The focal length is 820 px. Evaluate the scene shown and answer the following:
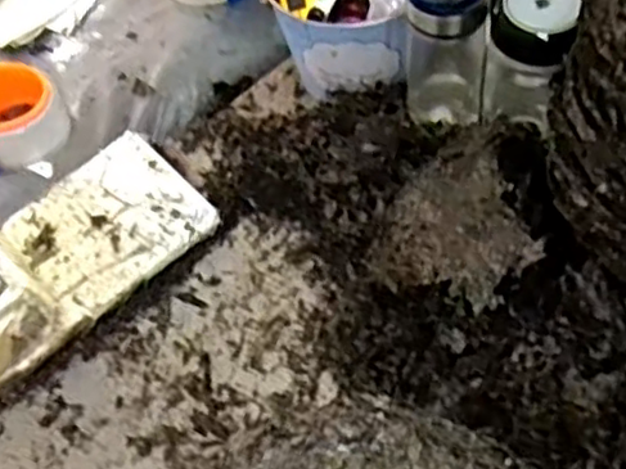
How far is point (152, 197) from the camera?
73.2 cm

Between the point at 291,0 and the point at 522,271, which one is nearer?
the point at 522,271

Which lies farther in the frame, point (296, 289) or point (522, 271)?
point (296, 289)

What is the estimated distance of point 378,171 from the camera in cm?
69.1

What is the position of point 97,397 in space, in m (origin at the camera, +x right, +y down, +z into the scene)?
(-0.172, 0.130, 0.677)

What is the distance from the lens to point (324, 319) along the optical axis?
2.241 ft

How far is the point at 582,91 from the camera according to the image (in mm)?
514

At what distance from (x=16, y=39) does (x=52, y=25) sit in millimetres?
39

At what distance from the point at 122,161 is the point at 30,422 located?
0.24 meters

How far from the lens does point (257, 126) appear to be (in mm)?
781

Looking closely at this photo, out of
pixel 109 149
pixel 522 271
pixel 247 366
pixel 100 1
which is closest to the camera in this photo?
pixel 522 271

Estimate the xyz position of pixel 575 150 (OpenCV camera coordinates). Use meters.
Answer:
(0.174, -0.055, 0.533)

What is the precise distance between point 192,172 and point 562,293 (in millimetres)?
362

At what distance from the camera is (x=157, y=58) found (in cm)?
83.1

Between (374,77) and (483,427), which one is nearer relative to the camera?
(483,427)

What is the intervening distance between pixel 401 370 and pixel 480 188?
0.498 ft

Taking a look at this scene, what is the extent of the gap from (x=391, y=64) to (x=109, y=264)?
0.984 ft

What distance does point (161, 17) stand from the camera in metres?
0.85

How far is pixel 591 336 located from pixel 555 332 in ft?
0.09

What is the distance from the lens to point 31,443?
663 mm

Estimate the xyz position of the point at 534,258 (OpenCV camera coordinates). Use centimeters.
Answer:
(15.7, 1.7, 57.5)

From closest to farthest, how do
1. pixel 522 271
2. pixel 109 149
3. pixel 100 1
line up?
1. pixel 522 271
2. pixel 109 149
3. pixel 100 1

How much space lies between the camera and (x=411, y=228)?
24.98 inches
